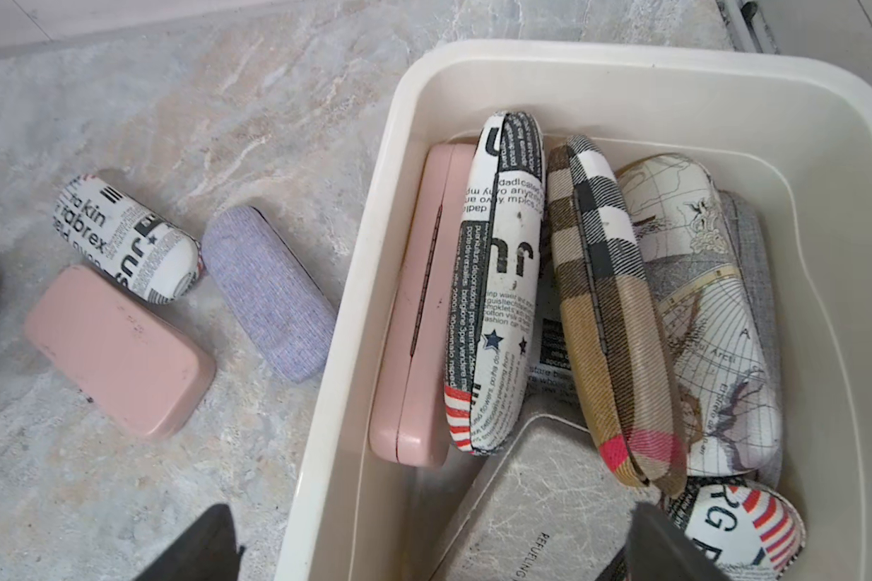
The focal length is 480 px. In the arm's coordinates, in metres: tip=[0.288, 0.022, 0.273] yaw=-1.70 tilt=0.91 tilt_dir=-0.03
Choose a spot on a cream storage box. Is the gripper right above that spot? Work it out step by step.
Cream storage box: at (575, 58)
Spot straight below the gripper: (467, 507)
Offset right in the picture: about 0.066 m
Offset up in the picture: about 0.196 m
Picture right, in the arm's axes = (cos(yaw), sin(yaw)) = (cos(-1.70), sin(-1.70)) = (-0.129, -0.992)
Picture up, in the arm's axes = (-sin(yaw), cos(yaw)) = (0.992, -0.129)
Move = offset right * picture right + offset up * picture up = 0.066 * (-0.129, -0.992) + 0.196 * (0.992, -0.129) = (0.186, -0.091) m
New position = tip + move = (0.288, 0.022) + (0.186, -0.091) = (0.474, -0.069) m
Distance to move = sqrt(0.186^2 + (-0.091)^2) = 0.207 m
Lined up (within 0.02 m)? 0.207 >= 0.02, so no
